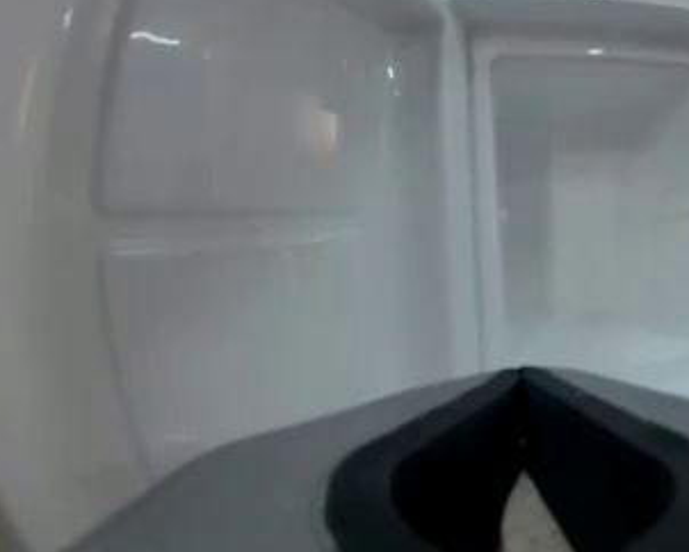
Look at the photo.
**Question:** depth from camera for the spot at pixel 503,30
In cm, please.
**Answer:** 22.7 centimeters.

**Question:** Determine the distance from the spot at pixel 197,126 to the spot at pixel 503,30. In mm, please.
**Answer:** 252 millimeters.

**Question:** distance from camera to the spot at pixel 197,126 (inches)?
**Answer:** 6.1 inches.

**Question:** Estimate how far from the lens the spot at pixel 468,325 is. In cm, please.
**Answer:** 25.3 centimeters.

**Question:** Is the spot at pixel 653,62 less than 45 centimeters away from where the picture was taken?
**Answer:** Yes.

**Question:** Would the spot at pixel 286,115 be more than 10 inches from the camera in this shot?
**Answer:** No.

